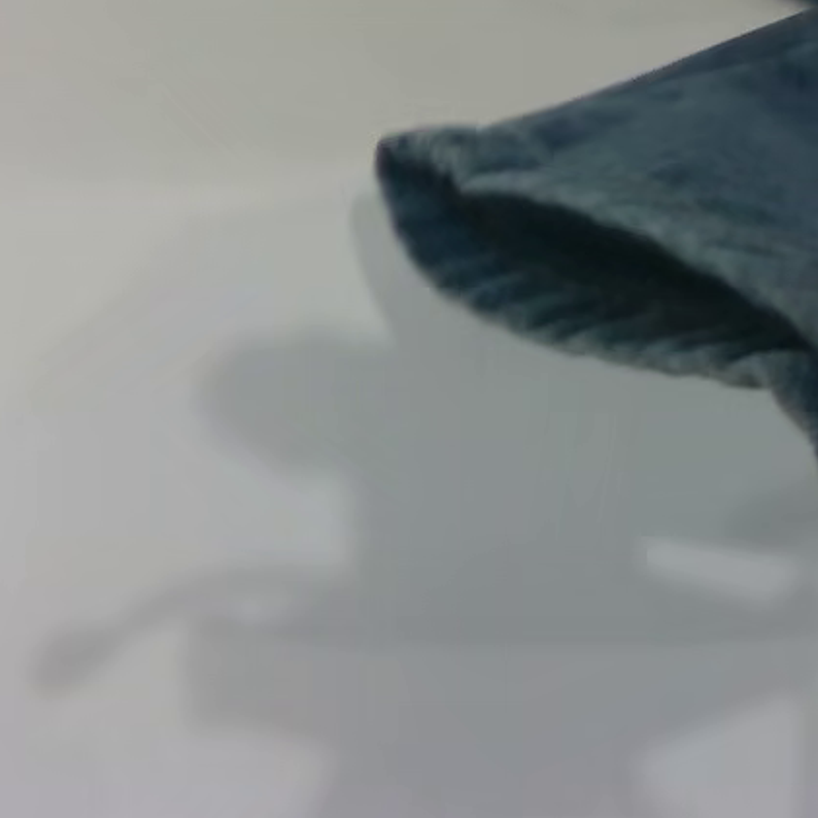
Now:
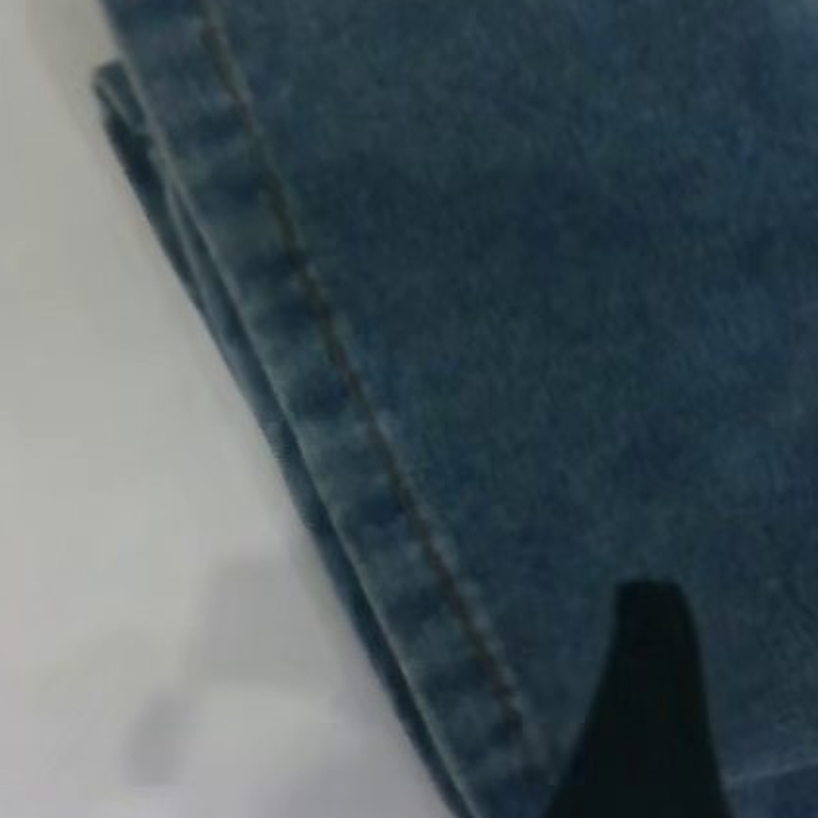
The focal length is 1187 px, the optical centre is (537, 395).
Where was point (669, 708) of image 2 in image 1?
on the gripper
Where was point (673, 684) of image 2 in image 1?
on the gripper
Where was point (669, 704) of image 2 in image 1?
on the gripper
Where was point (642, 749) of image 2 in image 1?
on the gripper
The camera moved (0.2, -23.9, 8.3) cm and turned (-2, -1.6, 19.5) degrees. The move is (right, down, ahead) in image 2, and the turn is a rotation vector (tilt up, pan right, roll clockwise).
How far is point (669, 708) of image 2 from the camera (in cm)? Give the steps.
In image 1: it moves with the camera, so can't triangulate
Depth ≈ 10.0 cm
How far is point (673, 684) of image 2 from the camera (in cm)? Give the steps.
In image 1: it moves with the camera, so can't triangulate
Depth ≈ 10.3 cm
